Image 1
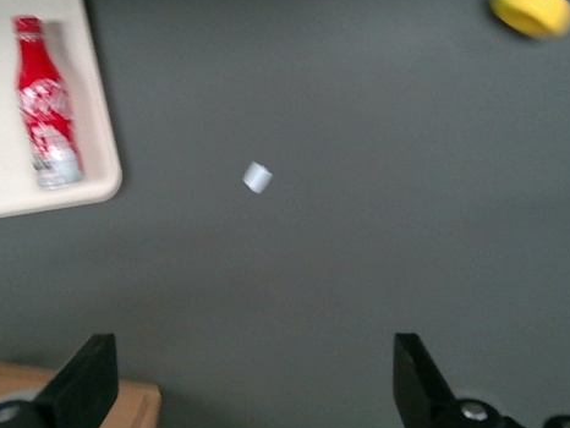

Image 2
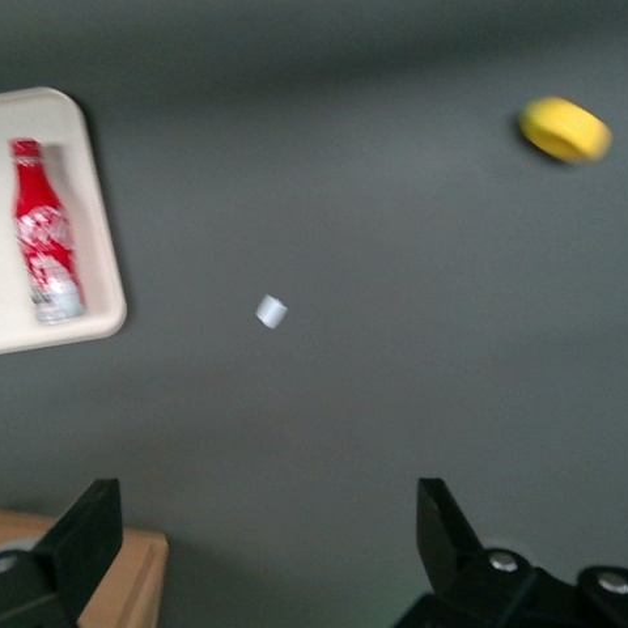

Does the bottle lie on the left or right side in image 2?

Left

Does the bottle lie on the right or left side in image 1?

Left

